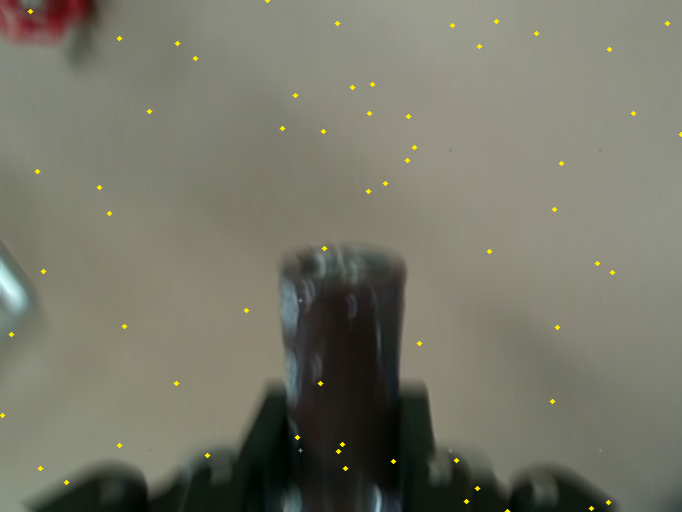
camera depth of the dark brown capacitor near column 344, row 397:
13.6 centimetres
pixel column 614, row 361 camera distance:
25.1 centimetres
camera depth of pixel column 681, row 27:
21.8 centimetres
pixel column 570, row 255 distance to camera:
24.8 centimetres
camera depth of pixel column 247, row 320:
30.4 centimetres
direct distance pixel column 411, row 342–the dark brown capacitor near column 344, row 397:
14.7 centimetres
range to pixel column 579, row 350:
25.5 centimetres
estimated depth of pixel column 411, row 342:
27.9 centimetres
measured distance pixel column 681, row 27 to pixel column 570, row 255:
9.9 centimetres
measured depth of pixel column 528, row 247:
25.3 centimetres
